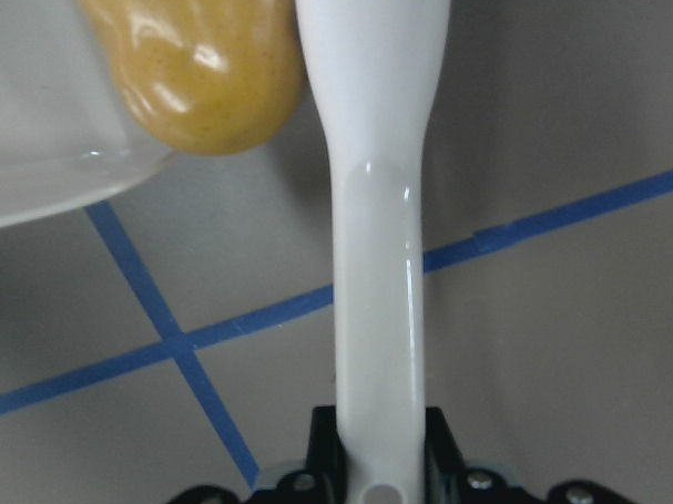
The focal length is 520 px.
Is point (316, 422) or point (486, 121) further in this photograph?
point (486, 121)

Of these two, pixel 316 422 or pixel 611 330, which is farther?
pixel 611 330

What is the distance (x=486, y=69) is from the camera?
185mm

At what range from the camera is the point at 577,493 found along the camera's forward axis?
104 millimetres

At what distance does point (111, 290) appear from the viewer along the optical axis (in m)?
0.210

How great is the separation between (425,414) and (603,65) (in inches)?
5.66

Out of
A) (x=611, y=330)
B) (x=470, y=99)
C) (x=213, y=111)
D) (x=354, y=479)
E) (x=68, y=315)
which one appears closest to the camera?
(x=354, y=479)

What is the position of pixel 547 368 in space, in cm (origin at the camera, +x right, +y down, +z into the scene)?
(10.1, 5.6, 24.6)

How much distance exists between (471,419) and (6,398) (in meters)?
0.217

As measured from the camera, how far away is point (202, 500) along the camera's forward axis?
105 mm

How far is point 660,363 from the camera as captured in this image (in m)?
0.251

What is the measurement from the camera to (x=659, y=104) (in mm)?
196

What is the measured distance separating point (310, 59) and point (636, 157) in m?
0.144

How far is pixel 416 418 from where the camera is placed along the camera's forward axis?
0.432ft

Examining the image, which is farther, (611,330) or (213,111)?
(611,330)

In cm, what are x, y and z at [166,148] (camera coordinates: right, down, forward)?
(-6.2, -3.7, 18.7)

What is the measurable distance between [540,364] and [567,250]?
0.197 ft

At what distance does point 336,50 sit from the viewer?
0.428ft

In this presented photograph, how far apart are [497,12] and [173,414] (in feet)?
0.706

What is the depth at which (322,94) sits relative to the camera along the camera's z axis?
0.450 feet

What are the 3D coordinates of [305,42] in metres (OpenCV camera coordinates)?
(-0.008, -0.056, 0.138)

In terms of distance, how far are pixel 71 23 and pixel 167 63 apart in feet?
0.160

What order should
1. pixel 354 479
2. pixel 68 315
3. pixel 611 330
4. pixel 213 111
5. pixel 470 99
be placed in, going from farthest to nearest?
pixel 611 330
pixel 68 315
pixel 470 99
pixel 213 111
pixel 354 479
